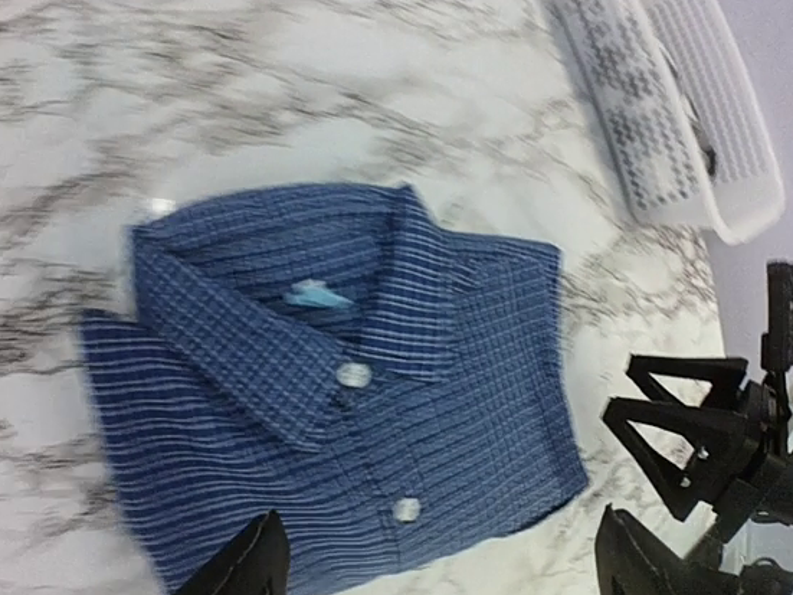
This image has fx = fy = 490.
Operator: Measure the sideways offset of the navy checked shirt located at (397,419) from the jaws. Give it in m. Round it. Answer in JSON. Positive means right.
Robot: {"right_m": -0.02}
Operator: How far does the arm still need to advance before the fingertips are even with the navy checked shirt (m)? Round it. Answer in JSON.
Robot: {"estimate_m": 0.13}
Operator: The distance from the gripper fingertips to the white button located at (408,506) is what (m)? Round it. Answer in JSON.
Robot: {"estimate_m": 0.16}
